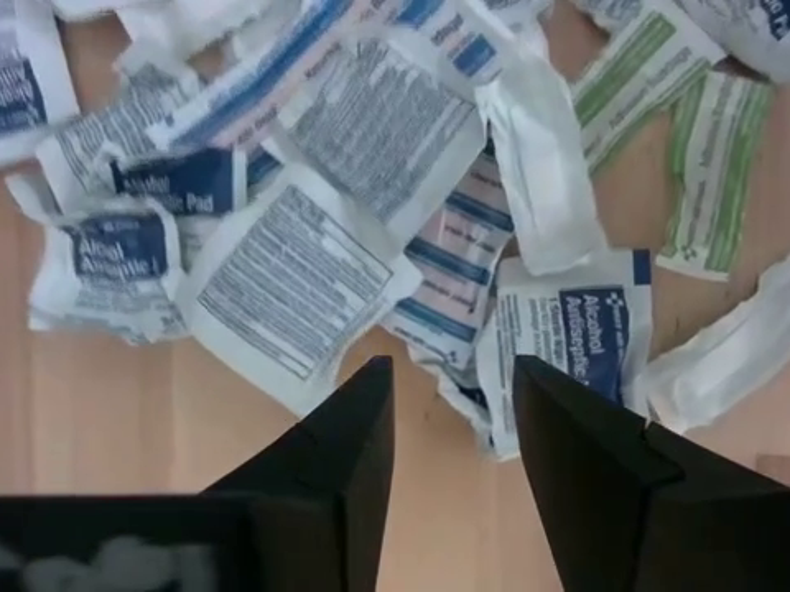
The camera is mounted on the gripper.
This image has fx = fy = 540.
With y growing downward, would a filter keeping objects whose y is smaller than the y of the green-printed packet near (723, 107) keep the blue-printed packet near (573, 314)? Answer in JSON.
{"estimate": "no"}
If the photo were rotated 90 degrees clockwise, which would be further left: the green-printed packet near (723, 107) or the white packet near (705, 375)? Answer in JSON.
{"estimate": "the white packet"}
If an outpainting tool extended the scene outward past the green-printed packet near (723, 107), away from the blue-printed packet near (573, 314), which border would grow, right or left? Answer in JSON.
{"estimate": "right"}
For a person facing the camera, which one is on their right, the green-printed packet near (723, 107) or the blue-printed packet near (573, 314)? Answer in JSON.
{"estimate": "the blue-printed packet"}
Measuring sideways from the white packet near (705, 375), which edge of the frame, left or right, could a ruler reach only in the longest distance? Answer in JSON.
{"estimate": "left"}
